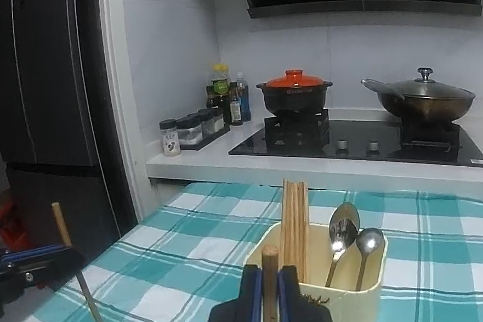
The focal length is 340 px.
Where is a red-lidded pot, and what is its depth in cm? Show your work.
Location: (299, 93)
Edge pixels: (263, 94), (326, 90)
Size in the image = √((326 - 263)² + (94 - 90)²) = 63 px
Physical size ≈ 20.0 cm
Distance from the camera = focal length × physical size / size in the image = 340 × 20.0 / 63 = 107.9 cm
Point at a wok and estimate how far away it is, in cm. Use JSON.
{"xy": [420, 101], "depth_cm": 81.9}
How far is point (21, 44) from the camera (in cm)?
95.5
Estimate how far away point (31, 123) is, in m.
1.09
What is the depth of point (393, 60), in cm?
115.4
